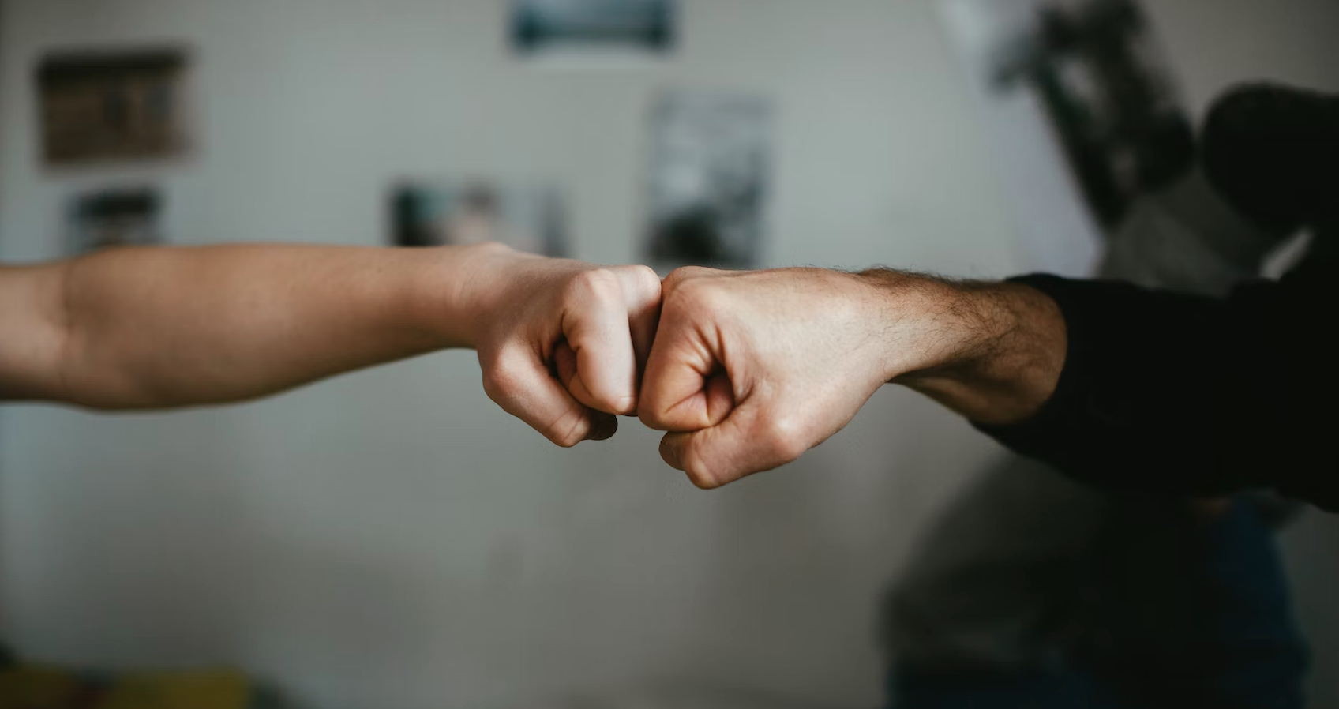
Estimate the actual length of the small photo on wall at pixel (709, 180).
14.5 cm
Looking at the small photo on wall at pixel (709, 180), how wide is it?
10.2 cm
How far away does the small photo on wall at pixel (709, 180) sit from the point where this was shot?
68.0 cm
